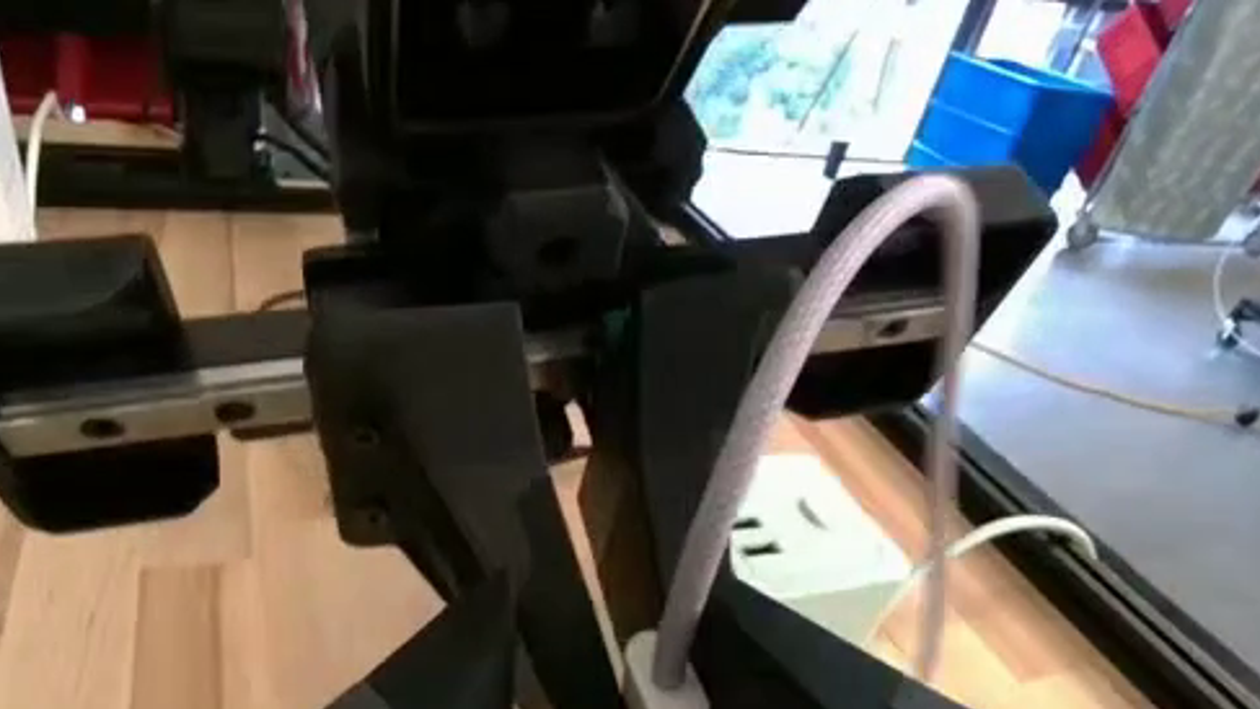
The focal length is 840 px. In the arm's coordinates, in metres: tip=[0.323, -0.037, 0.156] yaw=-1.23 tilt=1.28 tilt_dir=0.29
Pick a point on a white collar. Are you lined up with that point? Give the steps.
White collar: pixel (666, 699)
Spot straight below the gripper: (611, 619)
Gap right in the image ≈ 0.006 m
Gap up in the image ≈ -0.013 m
Image right, in the arm's axes = (cos(yaw), sin(yaw)) = (cos(-1.23), sin(-1.23)) = (0.334, -0.942)
Image up, in the arm's axes = (-sin(yaw), cos(yaw)) = (0.942, 0.334)
Move = gap right × image right + gap up × image up = 0.006 × (0.334, -0.942) + (-0.013) × (0.942, 0.334) = (-0.010, -0.010) m
Goal = tip + move = (0.323, -0.037) + (-0.010, -0.010) = (0.313, -0.047) m
Length of the move = √((-0.010)² + (-0.010)²) = 0.014 m
Lined up (within 0.02 m)? 0.014 < 0.02, so yes
